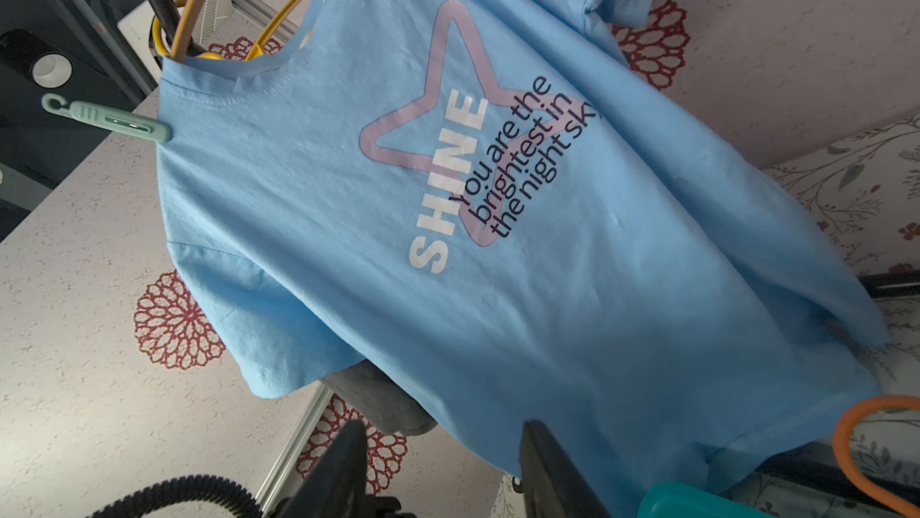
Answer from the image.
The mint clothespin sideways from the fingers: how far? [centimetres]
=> 24.6 centimetres to the left
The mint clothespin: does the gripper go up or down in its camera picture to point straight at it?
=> Up
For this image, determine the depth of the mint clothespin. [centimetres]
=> 25.4 centimetres
